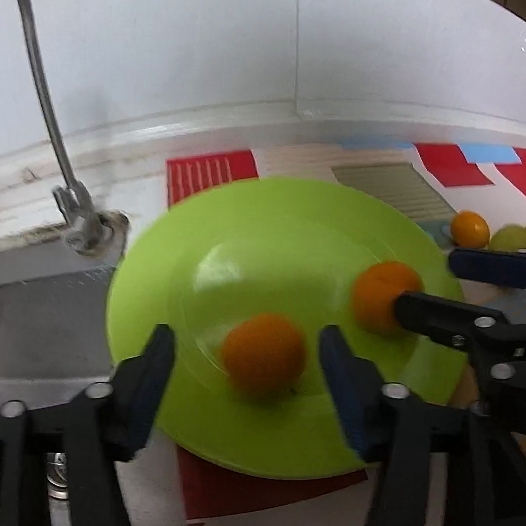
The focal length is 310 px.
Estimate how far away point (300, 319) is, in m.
0.179
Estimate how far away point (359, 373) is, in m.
0.084
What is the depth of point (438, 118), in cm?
33.8
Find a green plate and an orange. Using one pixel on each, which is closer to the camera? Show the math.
Green plate: at (238, 251), depth: about 21.7 cm
Orange: at (263, 354), depth: about 13.1 cm
Depths: 13.1 < 21.7
Closer: orange
